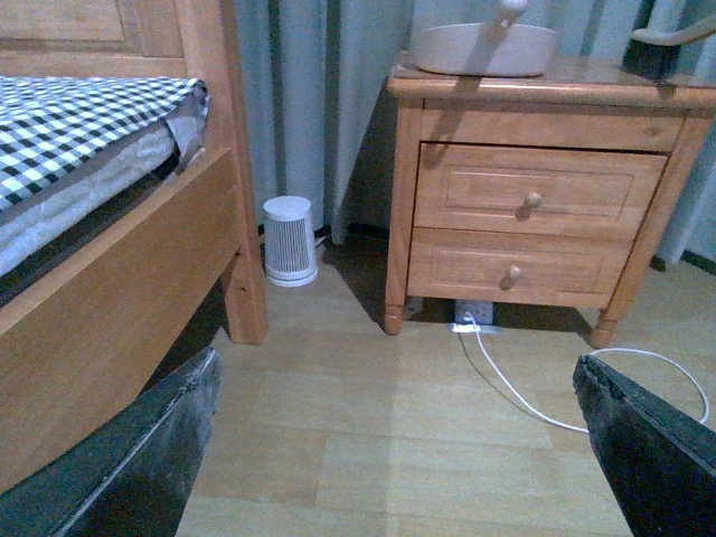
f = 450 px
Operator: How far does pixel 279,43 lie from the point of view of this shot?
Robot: 0.892 m
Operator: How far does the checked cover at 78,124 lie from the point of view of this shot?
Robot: 0.411 m
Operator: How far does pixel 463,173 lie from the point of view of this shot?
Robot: 0.745 m
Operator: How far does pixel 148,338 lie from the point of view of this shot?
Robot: 0.460 m
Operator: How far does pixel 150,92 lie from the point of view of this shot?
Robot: 0.532 m
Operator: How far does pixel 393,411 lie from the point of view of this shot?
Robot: 0.755 m
